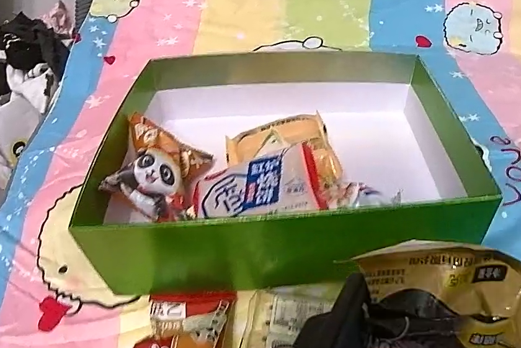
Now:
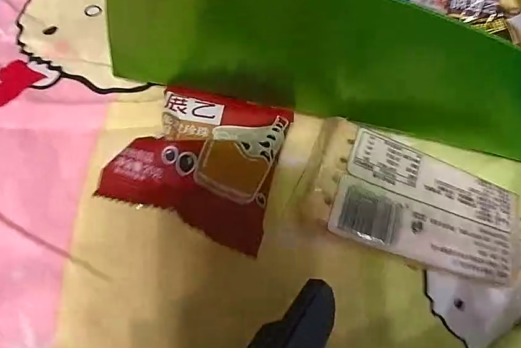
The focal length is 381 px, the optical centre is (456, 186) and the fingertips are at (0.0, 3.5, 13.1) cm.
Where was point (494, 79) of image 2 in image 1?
[371, 229]
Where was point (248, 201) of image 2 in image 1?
out of view
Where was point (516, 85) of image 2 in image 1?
[391, 226]
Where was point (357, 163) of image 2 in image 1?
[276, 323]
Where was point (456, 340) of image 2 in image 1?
out of view
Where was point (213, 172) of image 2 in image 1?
out of view
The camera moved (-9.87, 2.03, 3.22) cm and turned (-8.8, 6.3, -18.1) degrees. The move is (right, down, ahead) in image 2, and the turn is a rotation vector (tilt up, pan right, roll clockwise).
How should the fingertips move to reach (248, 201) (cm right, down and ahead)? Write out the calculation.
In image 1: out of view, so can't triangulate
Depth by eye ≈ 11.9 cm
Right of the camera ≈ -7.3 cm
Down from the camera ≈ 0.5 cm
Offset = (right, down, depth) - fingertips = (-7.3, 0.5, 11.9) - (0.0, 3.5, 13.1) = (-7.3, -3.0, -1.2) cm
Between the fingers? no
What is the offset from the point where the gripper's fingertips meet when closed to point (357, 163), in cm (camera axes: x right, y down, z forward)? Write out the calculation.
In image 1: (276, 323)
Lens distortion: too large to triangulate
Depth by eye ≈ 15.5 cm
Right of the camera = (x - centre x) * depth / focal length = (357 - 456) * 15.5 / 381 = -4.0 cm
Down from the camera = (y - centre y) * depth / focal length = (163 - 186) * 15.5 / 381 = -0.9 cm
Offset = (right, down, depth) - fingertips = (-4.0, -0.9, 15.5) - (0.0, 3.5, 13.1) = (-4.0, -4.4, 2.4) cm
Between the fingers? no
